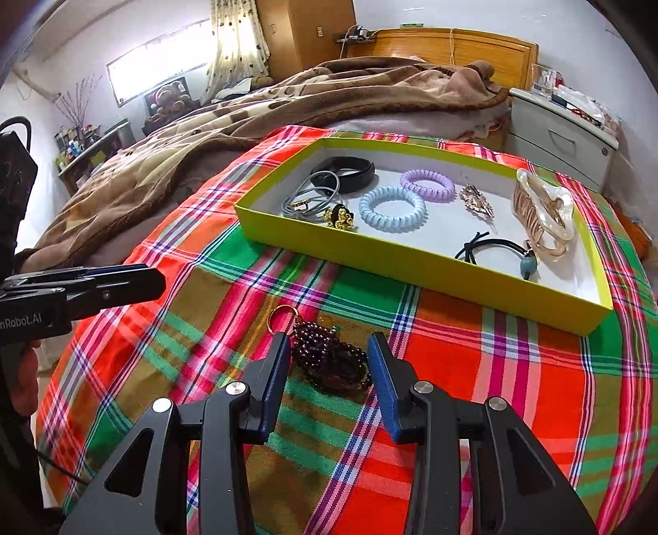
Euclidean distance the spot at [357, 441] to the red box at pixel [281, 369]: red box not found
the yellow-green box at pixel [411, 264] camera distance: 0.135 meters
